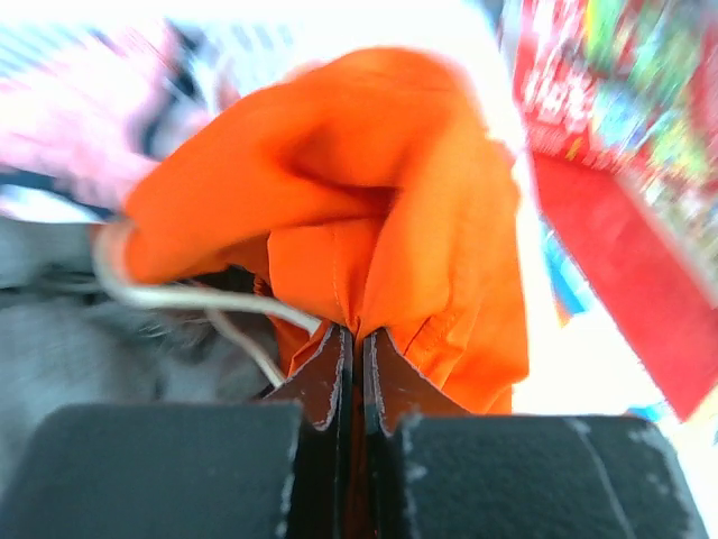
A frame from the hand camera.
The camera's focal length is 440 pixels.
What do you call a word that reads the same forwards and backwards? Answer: A word that reads the same in both directions is called a palindrome.
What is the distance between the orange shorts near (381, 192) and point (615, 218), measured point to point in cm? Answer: I get 26.0cm.
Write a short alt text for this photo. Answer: A dark two-fingered gripper pinches a bright orange piece of fabric above a cluttered surface.
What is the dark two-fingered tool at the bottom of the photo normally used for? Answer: It is normally used for grasping and holding objects.
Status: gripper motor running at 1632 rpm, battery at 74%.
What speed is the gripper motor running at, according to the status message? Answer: The gripper motor is running at 1632 rpm.
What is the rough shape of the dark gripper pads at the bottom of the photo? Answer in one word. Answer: Rectangular
